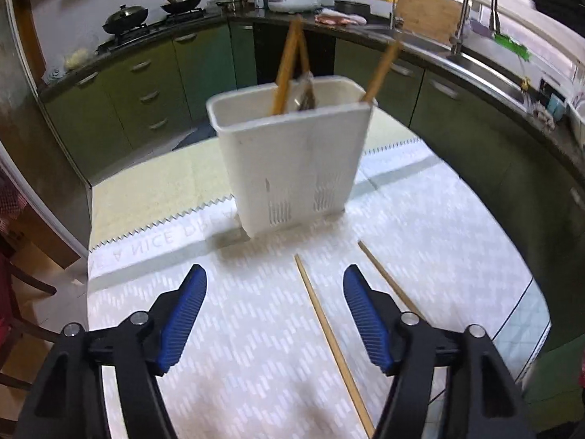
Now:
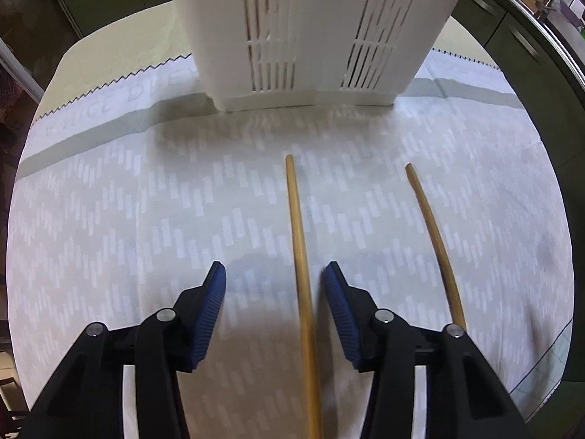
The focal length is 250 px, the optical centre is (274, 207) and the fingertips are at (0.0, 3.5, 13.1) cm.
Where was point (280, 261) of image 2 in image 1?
[305, 306]
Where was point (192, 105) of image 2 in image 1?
[233, 236]
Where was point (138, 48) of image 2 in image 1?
[173, 193]
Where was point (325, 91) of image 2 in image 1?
[306, 215]
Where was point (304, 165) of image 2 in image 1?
[304, 258]
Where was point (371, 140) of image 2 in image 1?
[336, 235]
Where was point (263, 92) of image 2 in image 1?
[275, 224]
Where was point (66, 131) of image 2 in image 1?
[137, 256]
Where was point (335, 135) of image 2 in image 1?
[316, 238]
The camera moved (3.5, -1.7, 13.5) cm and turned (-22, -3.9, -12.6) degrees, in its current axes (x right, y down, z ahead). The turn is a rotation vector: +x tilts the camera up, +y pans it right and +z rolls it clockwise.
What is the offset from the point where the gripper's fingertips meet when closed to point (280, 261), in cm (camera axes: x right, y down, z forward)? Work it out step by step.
Same point in image 1: (305, 306)
Lens distortion: too large to triangulate
Estimated depth ≈ 13.0 cm
Right of the camera = (x − centre x) × depth / focal length = (280 − 274) × 13.0 / 250 = 0.3 cm
Down from the camera = (y − centre y) × depth / focal length = (261 − 207) × 13.0 / 250 = 2.8 cm
Offset = (right, down, depth) − fingertips = (0.3, 2.8, 13.0) − (0.0, 3.5, 13.1) = (0.3, -0.7, -0.1) cm
Would closing now pinch that exact spot? yes
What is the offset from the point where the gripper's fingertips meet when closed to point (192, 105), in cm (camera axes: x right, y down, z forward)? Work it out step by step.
Same point in image 1: (233, 236)
Lens distortion: too large to triangulate
Estimated depth ≈ 16.0 cm
Right of the camera ≈ -5.8 cm
Down from the camera ≈ -7.2 cm
Offset = (right, down, depth) − fingertips = (-5.8, -7.2, 16.0) − (0.0, 3.5, 13.1) = (-5.8, -10.7, 2.9) cm
Would closing now pinch that exact spot? no
